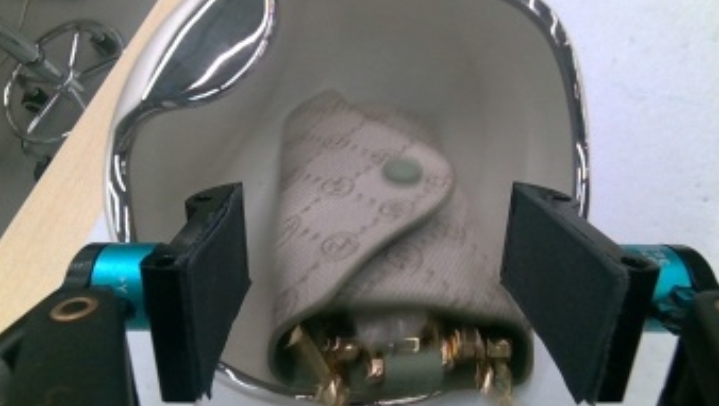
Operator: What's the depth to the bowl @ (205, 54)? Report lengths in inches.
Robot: 4.2 inches
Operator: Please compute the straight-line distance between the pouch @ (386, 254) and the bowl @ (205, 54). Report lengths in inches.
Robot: 2.5 inches
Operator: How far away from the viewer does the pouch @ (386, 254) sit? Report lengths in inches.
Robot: 3.6 inches
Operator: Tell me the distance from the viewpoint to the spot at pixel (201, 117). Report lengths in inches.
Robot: 5.1 inches
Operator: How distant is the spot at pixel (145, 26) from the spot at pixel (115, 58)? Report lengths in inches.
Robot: 37.0 inches
